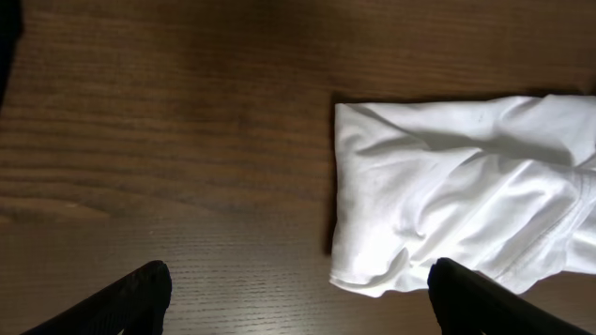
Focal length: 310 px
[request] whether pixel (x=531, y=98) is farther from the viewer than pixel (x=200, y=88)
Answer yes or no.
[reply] Yes
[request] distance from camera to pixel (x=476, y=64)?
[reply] 27.5 centimeters
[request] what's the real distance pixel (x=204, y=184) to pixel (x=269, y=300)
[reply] 10.7 centimeters
